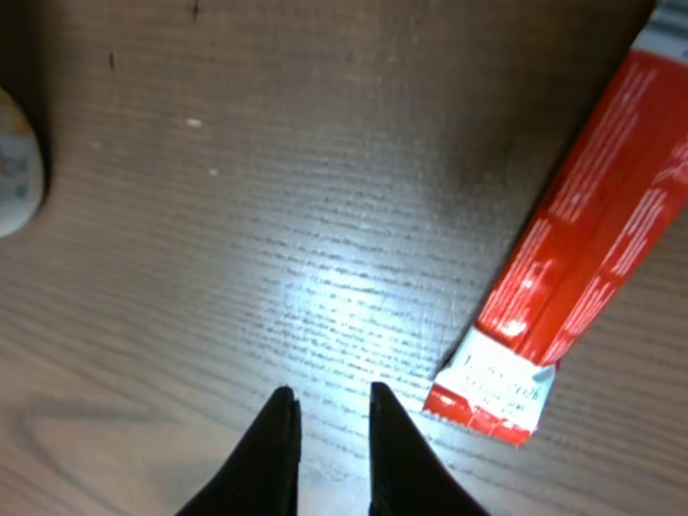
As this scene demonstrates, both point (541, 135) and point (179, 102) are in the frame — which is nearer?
point (541, 135)

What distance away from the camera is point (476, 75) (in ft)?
0.429

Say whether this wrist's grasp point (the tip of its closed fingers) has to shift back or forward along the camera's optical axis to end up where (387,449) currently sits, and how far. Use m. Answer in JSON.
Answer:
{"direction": "back", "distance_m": 0.028}

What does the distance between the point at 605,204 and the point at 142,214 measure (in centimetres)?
15.4

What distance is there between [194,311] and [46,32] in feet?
0.383

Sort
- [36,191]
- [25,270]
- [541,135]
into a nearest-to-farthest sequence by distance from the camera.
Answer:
[541,135] < [36,191] < [25,270]

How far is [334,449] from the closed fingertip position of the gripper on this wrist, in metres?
0.096

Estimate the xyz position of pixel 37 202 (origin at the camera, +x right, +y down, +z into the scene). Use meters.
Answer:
(-0.124, -0.022, 0.181)

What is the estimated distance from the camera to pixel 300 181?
0.154 meters

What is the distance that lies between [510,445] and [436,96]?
0.385 ft

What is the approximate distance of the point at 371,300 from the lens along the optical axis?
159 mm

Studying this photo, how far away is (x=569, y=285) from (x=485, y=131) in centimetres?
4.9

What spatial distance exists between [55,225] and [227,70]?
0.103 metres

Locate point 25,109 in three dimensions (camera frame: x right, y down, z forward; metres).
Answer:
(-0.126, -0.059, 0.177)

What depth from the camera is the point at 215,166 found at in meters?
0.161

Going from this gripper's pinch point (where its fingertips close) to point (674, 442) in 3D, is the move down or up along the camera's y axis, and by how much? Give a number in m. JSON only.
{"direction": "down", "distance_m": 0.022}

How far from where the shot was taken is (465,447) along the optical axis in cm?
16.6

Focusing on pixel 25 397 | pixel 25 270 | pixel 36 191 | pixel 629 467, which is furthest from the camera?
pixel 25 397

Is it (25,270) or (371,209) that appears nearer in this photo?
(371,209)

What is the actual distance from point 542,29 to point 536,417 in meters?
0.111

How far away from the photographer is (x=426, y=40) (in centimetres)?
13.2

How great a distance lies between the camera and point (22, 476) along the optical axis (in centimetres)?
24.7

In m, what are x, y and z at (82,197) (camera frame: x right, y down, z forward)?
(-0.105, -0.024, 0.181)

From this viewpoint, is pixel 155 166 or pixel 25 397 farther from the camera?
pixel 25 397

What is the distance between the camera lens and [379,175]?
0.146 m

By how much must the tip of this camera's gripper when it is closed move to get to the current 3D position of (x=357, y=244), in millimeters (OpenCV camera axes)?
(9, -39, 60)

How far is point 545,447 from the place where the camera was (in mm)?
157
